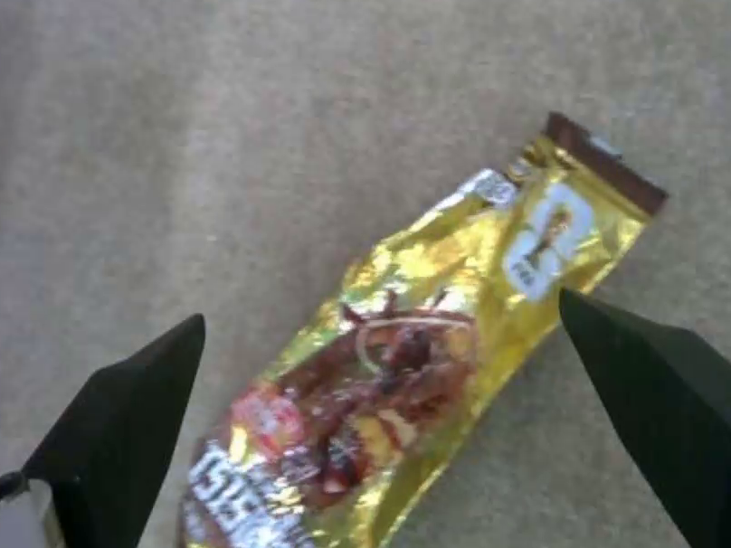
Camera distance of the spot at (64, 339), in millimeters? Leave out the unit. 231
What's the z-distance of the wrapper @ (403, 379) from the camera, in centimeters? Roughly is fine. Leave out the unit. 17
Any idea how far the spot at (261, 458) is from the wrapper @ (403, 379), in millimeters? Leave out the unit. 64
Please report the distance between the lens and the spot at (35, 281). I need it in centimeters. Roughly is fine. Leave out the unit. 24
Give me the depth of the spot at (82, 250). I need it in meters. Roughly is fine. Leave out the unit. 0.24
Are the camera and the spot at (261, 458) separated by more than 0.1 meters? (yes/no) yes
